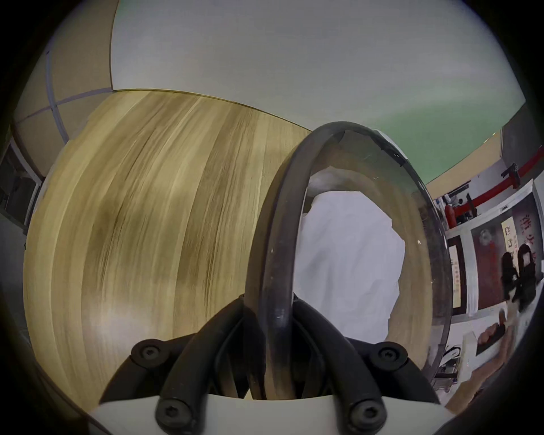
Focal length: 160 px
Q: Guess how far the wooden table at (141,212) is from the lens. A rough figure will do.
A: ~0.17 meters
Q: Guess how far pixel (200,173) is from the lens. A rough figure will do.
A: ~0.22 meters
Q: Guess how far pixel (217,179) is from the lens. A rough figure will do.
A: ~0.23 meters
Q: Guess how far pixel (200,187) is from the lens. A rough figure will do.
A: ~0.21 meters
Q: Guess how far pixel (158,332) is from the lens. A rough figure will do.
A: ~0.13 meters
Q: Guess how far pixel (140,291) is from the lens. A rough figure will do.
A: ~0.14 meters
